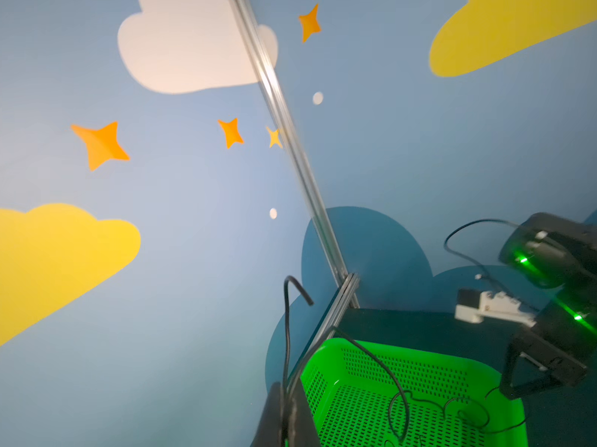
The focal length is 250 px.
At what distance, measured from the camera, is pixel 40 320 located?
26.6cm

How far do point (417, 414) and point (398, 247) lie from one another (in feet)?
1.18

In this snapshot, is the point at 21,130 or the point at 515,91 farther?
the point at 515,91

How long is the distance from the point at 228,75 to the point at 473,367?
2.293 ft

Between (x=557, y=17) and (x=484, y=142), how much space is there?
0.18 m

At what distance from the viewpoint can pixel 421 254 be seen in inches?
26.43

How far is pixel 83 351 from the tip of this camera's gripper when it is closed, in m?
0.35

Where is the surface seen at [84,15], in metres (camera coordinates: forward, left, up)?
(0.347, 0.295, 0.266)

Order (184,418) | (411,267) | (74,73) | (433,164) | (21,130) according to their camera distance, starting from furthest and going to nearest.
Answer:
(411,267), (433,164), (184,418), (74,73), (21,130)

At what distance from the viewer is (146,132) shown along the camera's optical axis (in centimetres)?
39.4

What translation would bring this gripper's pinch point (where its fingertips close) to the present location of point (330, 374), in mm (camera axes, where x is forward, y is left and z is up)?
(480, -80, -277)

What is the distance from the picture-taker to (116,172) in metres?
0.35

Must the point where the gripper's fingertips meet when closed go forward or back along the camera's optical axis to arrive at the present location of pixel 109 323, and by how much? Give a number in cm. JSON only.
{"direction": "forward", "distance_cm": 22.7}

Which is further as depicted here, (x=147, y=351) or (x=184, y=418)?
(x=184, y=418)

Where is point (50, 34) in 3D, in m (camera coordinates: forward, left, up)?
(0.314, 0.313, 0.223)

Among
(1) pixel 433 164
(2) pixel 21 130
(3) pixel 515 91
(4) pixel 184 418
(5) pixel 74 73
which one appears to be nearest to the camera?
(2) pixel 21 130

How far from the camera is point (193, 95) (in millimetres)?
473

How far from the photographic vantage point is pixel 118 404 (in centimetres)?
31.3

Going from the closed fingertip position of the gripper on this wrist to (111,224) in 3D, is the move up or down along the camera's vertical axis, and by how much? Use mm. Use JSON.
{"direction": "up", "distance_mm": 56}

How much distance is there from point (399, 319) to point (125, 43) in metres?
0.82

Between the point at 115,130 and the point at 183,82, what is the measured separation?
160 millimetres

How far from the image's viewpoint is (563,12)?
0.42 metres

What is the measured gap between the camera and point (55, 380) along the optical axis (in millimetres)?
268

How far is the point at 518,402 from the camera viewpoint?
0.37 meters

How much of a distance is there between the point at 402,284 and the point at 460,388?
307 mm

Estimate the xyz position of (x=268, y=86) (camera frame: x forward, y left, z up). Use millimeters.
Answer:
(635, 78, 312)

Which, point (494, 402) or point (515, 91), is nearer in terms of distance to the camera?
point (494, 402)
